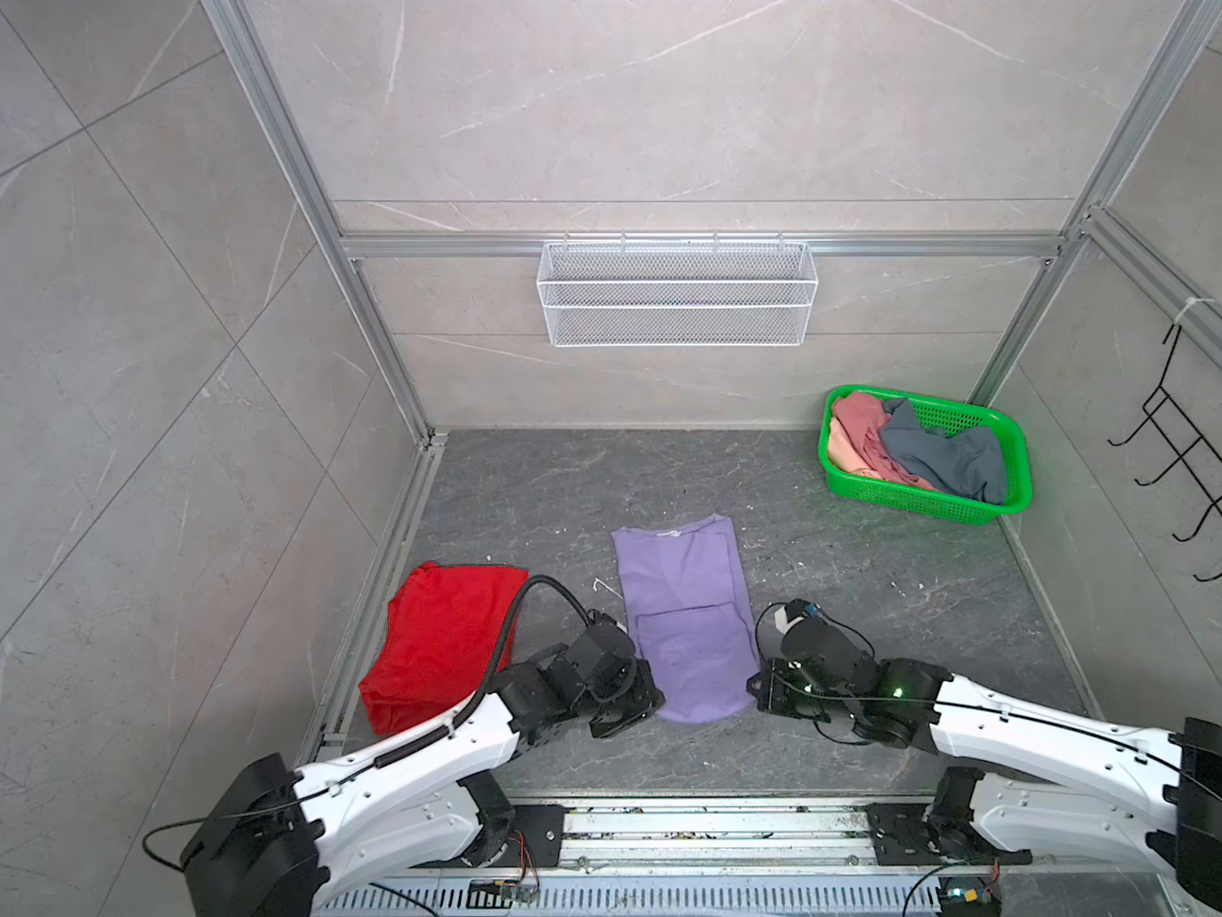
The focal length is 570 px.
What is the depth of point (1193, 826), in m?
0.402
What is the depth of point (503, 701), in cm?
56.5
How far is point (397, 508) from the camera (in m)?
1.163
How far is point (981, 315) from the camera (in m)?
1.051
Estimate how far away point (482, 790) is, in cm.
66.0
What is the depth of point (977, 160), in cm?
84.5
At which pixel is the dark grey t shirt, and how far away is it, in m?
(968, 462), 1.084 m
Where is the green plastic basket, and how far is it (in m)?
(912, 454), 1.058 m
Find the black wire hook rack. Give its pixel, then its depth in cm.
(1192, 446), 73.4 cm
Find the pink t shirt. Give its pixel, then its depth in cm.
(856, 443), 106.0 cm
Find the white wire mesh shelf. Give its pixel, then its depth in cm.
(586, 301), 89.5 cm
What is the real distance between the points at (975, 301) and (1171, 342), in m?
0.338
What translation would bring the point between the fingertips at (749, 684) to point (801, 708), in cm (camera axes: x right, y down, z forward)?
4.6, -1.2, -11.3
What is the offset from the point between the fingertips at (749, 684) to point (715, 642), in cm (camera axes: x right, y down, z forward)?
-3.8, -2.3, 12.5
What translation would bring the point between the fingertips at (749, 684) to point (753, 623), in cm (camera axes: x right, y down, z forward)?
2.4, -5.2, 13.3
